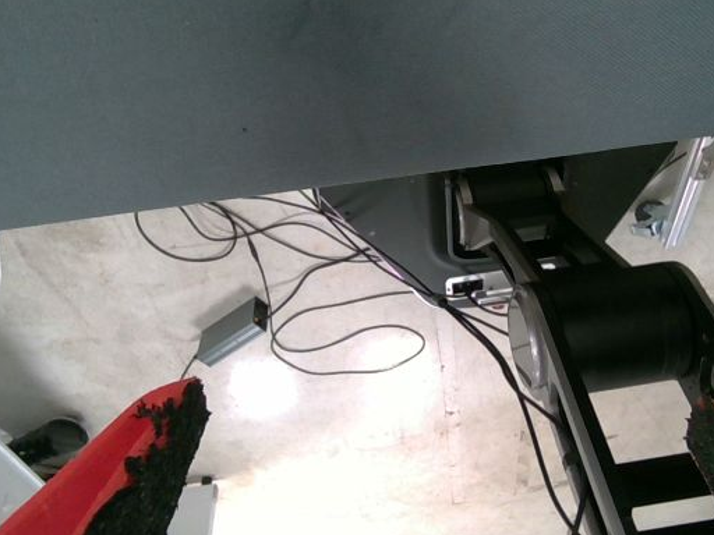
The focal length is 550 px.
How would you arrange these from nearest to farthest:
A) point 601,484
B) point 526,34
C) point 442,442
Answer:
point 526,34
point 601,484
point 442,442

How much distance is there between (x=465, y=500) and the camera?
7.642ft

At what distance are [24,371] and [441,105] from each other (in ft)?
5.818

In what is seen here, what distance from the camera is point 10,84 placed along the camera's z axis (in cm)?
19.7

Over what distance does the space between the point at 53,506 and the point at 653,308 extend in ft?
1.786

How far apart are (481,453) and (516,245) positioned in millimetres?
1628

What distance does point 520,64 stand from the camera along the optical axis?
202 mm

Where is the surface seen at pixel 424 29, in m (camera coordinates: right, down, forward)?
(0.024, -0.084, 0.192)

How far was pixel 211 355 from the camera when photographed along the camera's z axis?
1.460 metres

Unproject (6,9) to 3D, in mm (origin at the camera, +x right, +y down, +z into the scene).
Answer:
(-111, -82, 182)

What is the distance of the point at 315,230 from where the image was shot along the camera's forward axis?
1377 millimetres

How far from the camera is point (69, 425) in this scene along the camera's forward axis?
5.706 feet

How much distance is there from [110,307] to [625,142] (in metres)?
1.493

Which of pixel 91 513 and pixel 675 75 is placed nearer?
pixel 91 513

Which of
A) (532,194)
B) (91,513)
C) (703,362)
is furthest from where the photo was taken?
(532,194)

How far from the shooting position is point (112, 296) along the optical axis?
1470 mm

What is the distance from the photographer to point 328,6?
186 millimetres

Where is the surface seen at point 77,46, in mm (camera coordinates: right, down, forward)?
(-93, -74, 190)

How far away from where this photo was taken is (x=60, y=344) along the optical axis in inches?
61.84

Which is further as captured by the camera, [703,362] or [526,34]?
[703,362]

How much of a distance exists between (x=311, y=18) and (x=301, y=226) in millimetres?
1186

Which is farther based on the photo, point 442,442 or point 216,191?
point 442,442
